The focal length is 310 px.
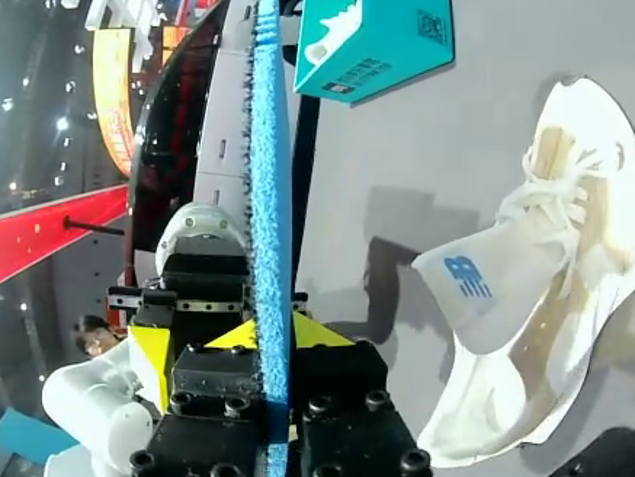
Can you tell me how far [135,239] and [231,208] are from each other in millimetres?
979

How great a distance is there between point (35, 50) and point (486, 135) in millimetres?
6024

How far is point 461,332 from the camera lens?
0.12m

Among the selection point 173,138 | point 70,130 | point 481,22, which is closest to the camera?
point 481,22

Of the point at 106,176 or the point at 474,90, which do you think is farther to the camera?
the point at 106,176

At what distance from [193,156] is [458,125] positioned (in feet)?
8.10

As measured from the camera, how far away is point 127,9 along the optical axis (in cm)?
412.0

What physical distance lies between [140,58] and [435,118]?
6.34m

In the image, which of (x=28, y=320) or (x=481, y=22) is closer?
(x=481, y=22)

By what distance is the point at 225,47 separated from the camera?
2.20 metres

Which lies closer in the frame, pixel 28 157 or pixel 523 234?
pixel 523 234

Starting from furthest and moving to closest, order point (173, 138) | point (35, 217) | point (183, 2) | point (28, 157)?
1. point (183, 2)
2. point (35, 217)
3. point (28, 157)
4. point (173, 138)

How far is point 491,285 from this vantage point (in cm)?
12.7

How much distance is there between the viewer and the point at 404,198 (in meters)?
0.45

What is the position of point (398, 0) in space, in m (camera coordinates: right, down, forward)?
(0.111, -0.282, 0.285)

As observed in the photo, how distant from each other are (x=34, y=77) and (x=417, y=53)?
229.70 inches

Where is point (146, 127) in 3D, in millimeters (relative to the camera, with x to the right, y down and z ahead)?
(-1469, -942, 2235)

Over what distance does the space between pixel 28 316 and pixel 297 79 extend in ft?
20.04

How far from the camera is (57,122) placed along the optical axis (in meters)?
3.76

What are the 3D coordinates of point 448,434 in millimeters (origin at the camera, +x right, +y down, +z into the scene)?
(98, 143, 176)

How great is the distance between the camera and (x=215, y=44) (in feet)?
7.15

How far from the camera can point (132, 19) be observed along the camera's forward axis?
4234mm

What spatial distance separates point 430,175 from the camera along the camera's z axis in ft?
1.28
